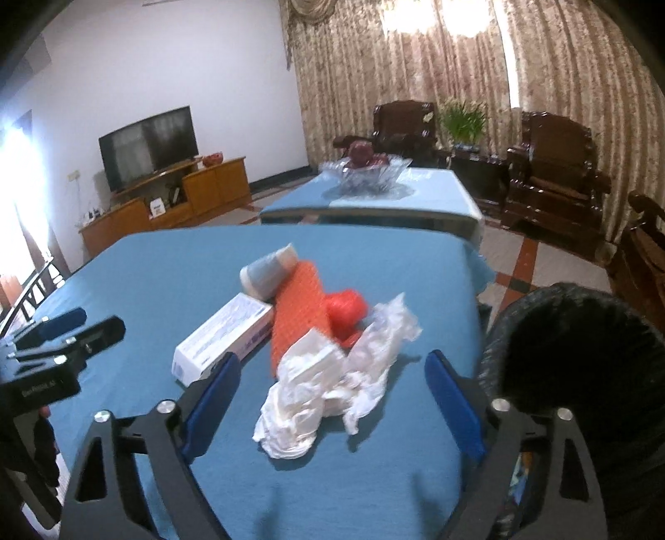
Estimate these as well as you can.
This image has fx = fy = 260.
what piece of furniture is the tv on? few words a wooden cabinet
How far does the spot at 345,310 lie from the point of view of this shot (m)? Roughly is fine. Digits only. 0.24
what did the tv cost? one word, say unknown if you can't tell unknown
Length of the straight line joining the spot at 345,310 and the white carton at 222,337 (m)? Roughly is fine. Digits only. 0.12
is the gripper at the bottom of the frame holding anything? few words no, jaws are open and empty
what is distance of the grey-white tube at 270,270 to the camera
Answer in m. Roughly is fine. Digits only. 0.28
